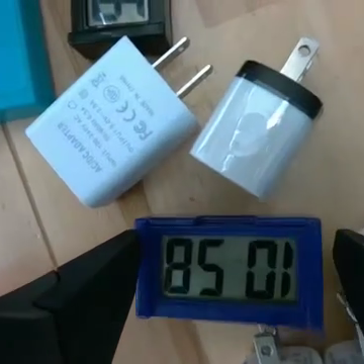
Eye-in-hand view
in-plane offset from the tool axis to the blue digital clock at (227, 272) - 0.2 inches to the left / 0.2 inches down
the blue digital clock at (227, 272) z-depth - 4.0 inches
